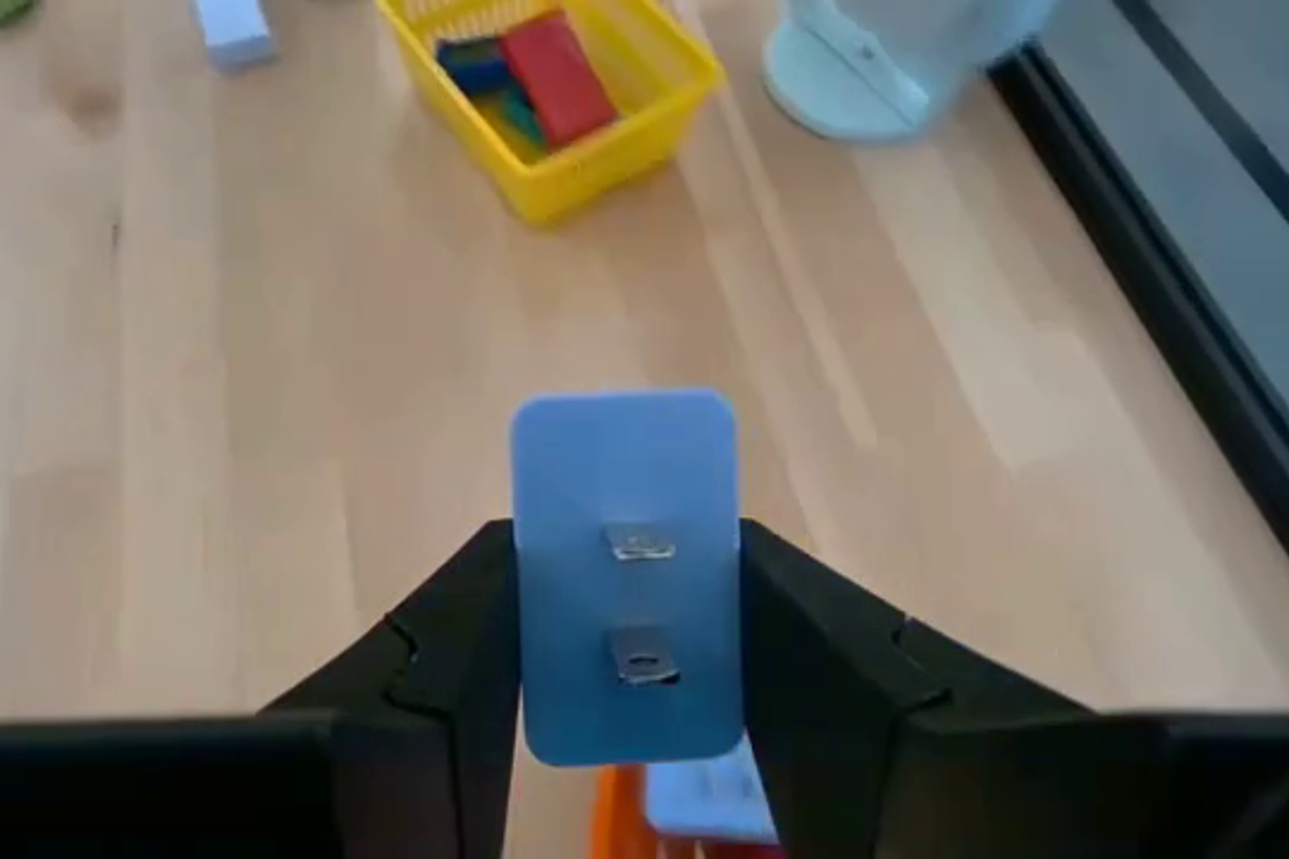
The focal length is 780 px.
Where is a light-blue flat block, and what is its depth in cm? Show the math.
Position in the image: (619, 516)
Opposite edges: (620, 393), (637, 762)
Size in pixels = √((637 − 620)² + (762 − 393)²) = 369 px
Physical size ≈ 4.6 cm
Distance from the camera = focal length × physical size / size in pixels = 780 × 4.6 / 369 = 9.7 cm
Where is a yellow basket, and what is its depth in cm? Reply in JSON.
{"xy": [550, 87], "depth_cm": 37.6}
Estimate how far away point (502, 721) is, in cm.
8.2
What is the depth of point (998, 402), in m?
0.349
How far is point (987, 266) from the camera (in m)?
0.379
